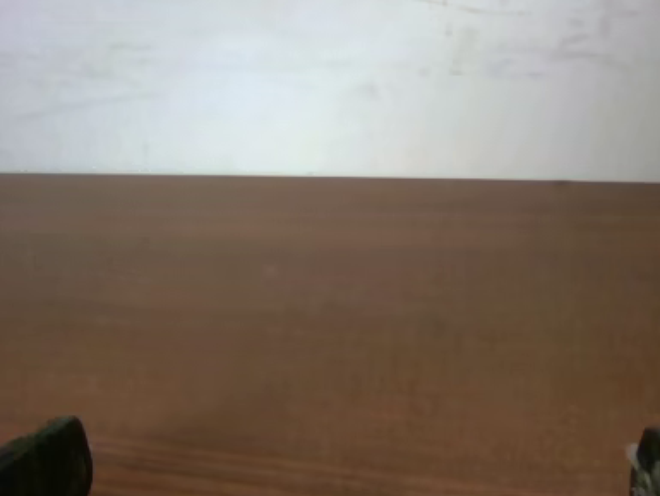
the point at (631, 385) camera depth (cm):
32.8
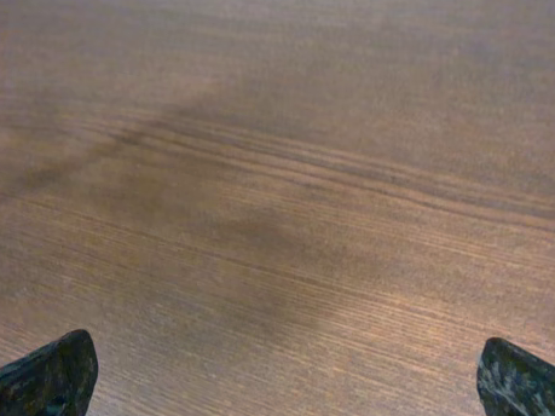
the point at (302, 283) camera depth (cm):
25.1
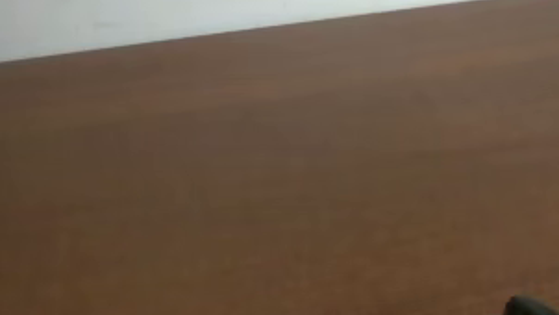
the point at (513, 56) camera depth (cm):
54.8
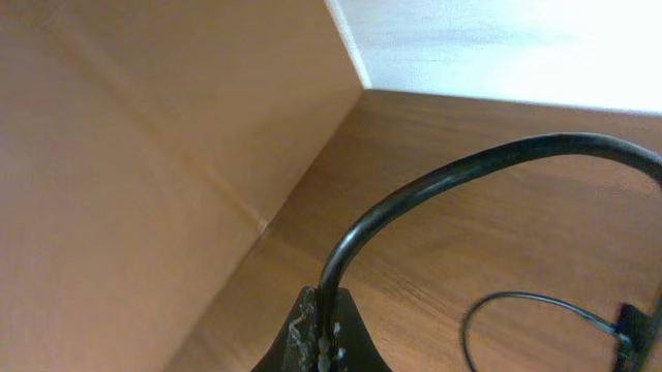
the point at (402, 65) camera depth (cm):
70.6
